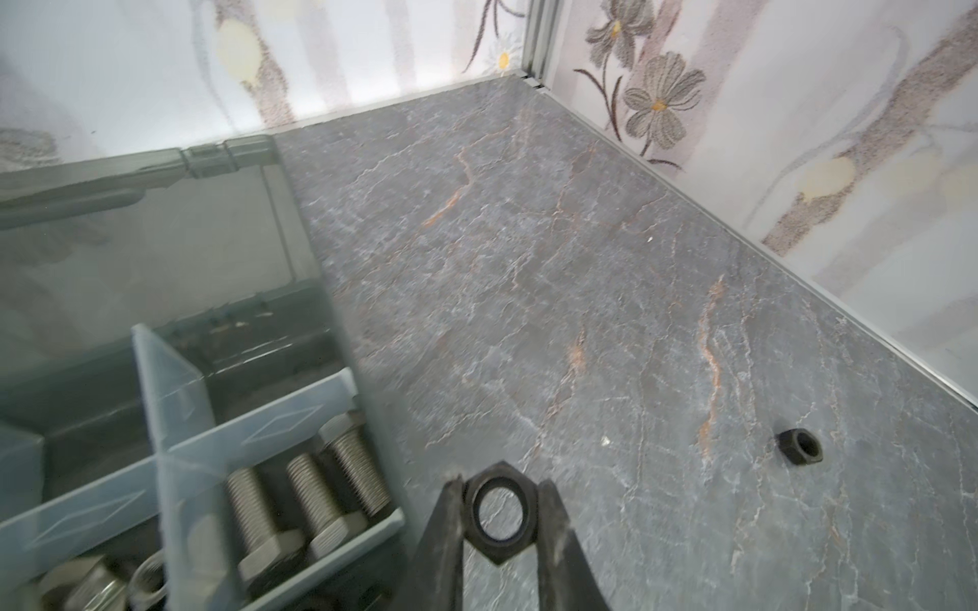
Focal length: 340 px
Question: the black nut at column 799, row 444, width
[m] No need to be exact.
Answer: I'd estimate 0.03 metres.

